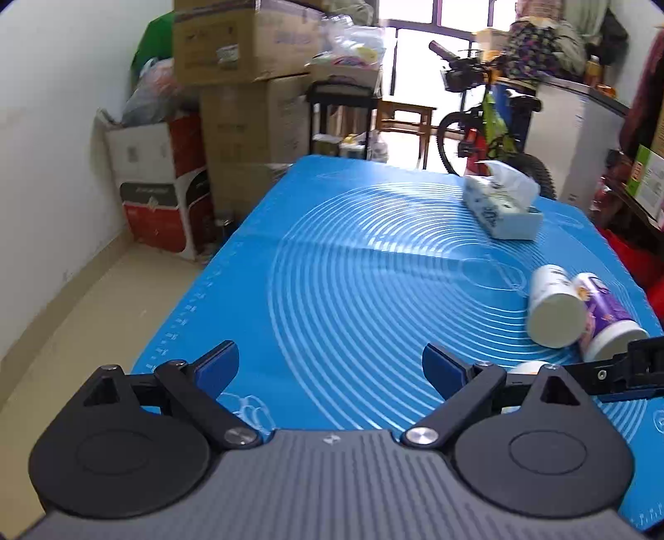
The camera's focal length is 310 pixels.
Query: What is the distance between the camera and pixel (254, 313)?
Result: Estimated at 12 in.
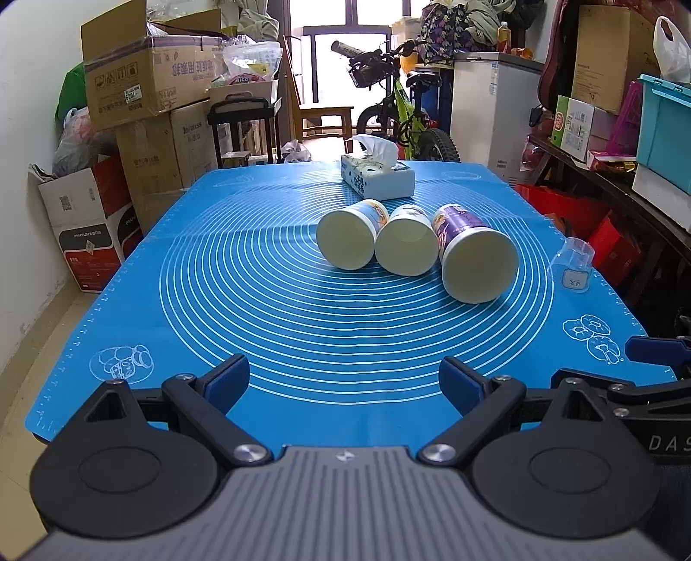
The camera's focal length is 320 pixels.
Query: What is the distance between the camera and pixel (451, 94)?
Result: Estimated at 70 in.
